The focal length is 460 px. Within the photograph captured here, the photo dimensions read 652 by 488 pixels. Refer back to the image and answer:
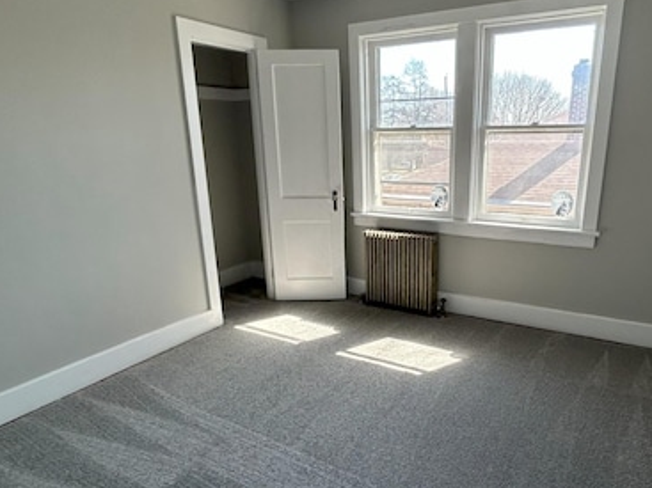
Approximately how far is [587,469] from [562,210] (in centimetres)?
184

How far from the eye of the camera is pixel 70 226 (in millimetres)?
2847

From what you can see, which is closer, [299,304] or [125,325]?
[125,325]

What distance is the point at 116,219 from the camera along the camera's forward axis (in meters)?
3.06

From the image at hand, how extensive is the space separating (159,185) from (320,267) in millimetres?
1461

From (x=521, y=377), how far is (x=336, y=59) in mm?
2706

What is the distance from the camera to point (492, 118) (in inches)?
129

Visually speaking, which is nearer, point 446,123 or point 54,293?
point 54,293

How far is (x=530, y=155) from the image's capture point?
10.4 ft

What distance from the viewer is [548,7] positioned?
2.87 m

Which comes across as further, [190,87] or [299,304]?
[299,304]

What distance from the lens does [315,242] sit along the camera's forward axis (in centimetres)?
404

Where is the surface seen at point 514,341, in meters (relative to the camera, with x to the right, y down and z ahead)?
(1.35, 0.70, 3.09)

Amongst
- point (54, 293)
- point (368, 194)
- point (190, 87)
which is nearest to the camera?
point (54, 293)

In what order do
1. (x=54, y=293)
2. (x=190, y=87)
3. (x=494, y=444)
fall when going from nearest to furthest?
1. (x=494, y=444)
2. (x=54, y=293)
3. (x=190, y=87)

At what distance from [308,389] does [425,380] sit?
2.29 feet

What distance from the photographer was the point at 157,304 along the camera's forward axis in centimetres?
332

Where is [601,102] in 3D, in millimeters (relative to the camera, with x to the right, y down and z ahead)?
(1762, -901, 2775)

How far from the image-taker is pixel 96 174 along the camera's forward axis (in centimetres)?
295

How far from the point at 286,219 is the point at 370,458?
2.34m

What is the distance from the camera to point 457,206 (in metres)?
3.50

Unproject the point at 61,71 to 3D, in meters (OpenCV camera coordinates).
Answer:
(-1.38, -0.91, 2.75)

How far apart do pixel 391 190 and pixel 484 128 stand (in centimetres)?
93
